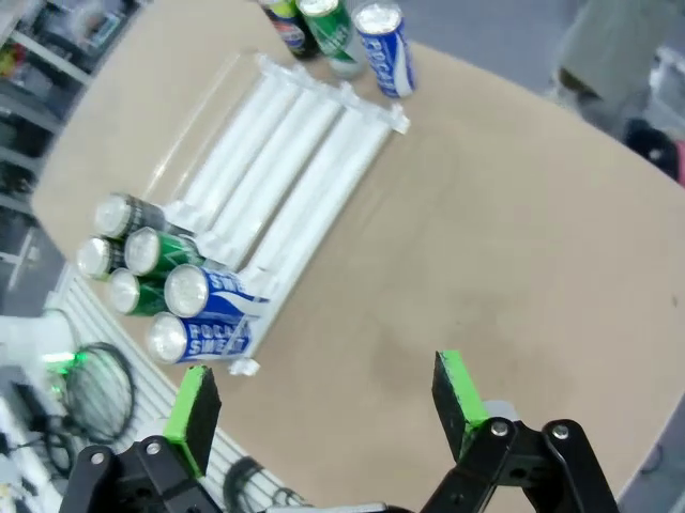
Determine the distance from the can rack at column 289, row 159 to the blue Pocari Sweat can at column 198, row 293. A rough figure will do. about 230mm
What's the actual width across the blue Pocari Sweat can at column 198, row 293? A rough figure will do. about 49mm
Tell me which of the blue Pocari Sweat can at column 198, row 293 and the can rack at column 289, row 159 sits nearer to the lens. the blue Pocari Sweat can
